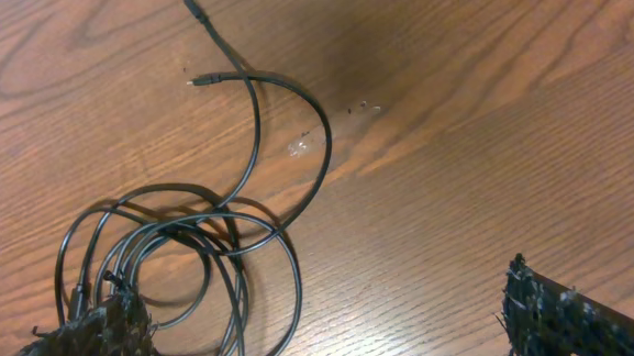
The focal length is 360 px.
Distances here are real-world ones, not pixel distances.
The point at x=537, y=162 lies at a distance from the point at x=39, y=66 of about 46.2 centimeters.
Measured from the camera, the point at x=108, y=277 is 31.0 centimeters away.
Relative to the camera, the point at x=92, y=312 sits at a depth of 7.7 centimeters.
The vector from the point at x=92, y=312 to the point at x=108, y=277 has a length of 27.6 centimeters.
